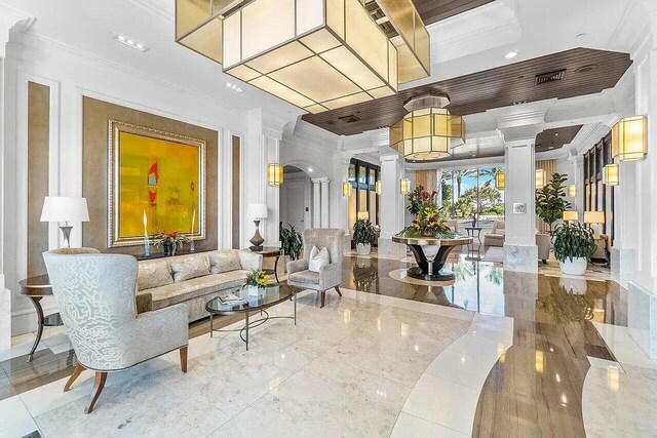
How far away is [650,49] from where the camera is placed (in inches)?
112

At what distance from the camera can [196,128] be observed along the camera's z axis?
4.88 meters

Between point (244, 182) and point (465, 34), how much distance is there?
412 centimetres

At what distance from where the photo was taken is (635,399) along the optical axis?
2.12m

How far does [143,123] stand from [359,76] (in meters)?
3.33

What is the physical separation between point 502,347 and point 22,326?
5.07 m

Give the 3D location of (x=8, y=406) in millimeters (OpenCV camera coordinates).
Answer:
(-2205, 1295, 2055)

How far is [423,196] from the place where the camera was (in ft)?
20.0

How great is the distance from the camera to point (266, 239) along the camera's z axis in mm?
5844

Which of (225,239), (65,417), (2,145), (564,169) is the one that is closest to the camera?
(65,417)

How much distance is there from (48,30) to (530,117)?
300 inches

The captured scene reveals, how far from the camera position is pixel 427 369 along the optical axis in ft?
8.29

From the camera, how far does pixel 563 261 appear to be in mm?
6363

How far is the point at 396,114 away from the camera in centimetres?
631

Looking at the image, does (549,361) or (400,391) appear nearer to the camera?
(400,391)

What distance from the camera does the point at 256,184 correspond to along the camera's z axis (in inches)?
223

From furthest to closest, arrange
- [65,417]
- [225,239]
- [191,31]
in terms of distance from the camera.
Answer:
[225,239], [191,31], [65,417]

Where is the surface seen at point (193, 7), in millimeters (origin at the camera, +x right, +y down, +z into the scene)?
(-1063, -1665, 2346)

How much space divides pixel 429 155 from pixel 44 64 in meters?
5.43

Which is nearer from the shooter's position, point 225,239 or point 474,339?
point 474,339

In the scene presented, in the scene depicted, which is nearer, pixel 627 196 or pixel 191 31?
pixel 191 31

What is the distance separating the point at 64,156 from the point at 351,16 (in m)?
3.64

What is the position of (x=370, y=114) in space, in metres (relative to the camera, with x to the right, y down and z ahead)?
(0.89, -2.24, 6.37)
